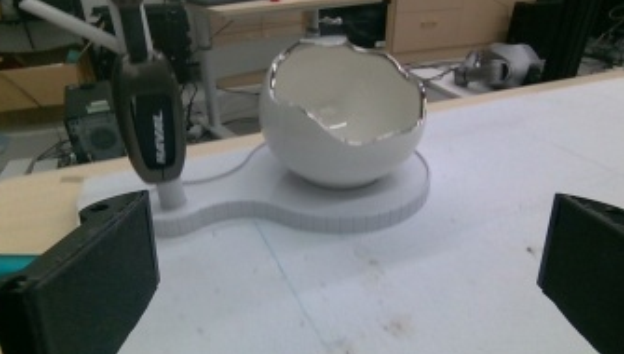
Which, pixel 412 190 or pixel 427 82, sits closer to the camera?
pixel 412 190

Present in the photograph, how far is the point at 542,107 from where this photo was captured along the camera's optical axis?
0.54 m

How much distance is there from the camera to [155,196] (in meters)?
0.33

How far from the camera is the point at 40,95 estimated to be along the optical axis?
2052 mm

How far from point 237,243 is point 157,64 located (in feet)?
0.44

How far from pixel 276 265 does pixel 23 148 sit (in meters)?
2.13

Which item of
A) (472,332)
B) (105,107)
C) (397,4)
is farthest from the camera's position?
(397,4)

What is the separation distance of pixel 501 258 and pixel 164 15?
90.49 inches

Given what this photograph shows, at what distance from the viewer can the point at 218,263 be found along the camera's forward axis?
0.28 metres

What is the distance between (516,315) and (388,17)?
2.77m

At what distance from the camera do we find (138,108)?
25.7cm

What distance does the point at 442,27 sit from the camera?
9.513ft

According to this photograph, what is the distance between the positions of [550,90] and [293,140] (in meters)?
0.48

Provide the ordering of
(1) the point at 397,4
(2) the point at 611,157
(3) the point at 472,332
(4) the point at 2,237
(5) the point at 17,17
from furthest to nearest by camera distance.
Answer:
(1) the point at 397,4 > (5) the point at 17,17 > (2) the point at 611,157 > (4) the point at 2,237 > (3) the point at 472,332

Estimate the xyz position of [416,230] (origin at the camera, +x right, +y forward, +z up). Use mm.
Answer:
(80, 310, -41)

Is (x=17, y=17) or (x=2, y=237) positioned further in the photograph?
(x=17, y=17)

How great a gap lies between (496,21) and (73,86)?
2.85m

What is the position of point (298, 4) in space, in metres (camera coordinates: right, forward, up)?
(-0.046, 1.435, 0.606)

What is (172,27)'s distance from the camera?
234.6cm

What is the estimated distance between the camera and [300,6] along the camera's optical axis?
4.742ft

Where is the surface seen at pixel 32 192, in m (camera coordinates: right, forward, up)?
(-0.277, 0.395, -0.016)

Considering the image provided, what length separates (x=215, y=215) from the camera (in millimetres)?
317

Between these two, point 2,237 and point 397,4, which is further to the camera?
point 397,4
